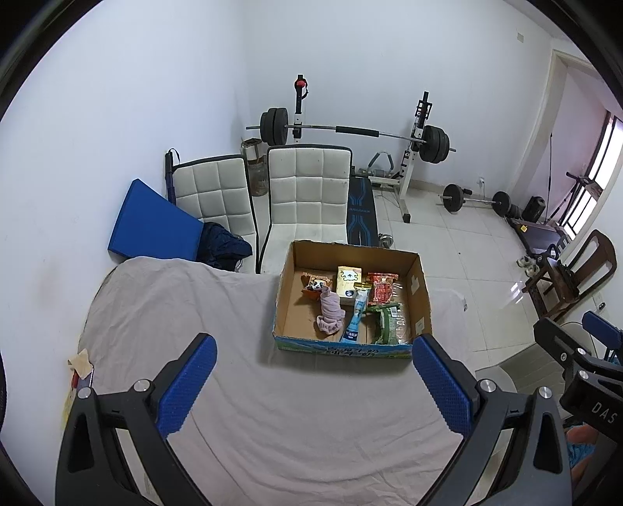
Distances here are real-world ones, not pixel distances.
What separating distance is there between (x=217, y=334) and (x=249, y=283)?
16.1 centimetres

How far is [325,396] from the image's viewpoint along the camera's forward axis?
1.446 feet

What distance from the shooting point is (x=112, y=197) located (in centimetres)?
57.5

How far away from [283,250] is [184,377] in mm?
1012

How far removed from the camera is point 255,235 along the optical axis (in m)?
1.143

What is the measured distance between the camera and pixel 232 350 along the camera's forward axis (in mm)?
498

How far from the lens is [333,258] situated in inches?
23.66

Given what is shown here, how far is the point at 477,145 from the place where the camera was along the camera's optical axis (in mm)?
1610

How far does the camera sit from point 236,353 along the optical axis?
0.493 m

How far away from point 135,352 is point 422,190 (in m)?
2.487

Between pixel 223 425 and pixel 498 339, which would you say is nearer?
pixel 223 425

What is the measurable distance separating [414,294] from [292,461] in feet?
1.557

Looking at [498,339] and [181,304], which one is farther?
[498,339]

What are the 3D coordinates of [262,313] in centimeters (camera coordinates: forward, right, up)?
(56.1, -11.5, -11.9)

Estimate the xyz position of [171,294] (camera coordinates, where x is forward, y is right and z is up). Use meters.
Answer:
(0.571, -0.379, -0.084)

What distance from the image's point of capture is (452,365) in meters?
0.078

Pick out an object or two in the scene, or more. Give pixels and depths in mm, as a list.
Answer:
- red snack bag (382, 288): 570 mm
- green snack bag (386, 325): 487 mm
- pink cloth (331, 315): 514 mm
- small plush toy (317, 286): 545 mm
- blue tube pack (356, 323): 509 mm
- cardboard box (419, 288): 528 mm

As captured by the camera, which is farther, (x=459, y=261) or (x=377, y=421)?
(x=459, y=261)
